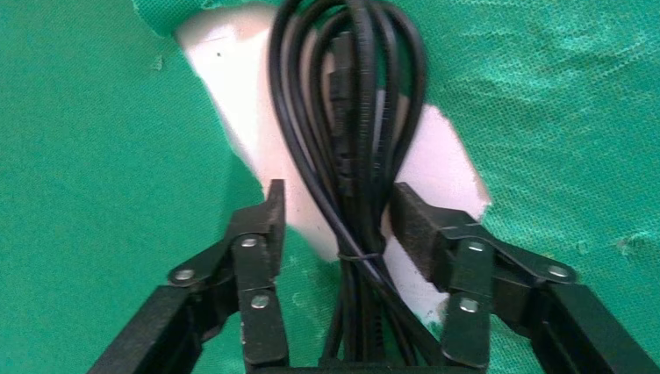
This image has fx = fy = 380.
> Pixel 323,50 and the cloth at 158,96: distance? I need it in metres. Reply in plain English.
About 0.097 metres.
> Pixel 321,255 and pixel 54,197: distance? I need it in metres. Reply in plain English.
About 0.190 metres.
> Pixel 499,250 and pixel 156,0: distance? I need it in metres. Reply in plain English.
About 0.169 metres.
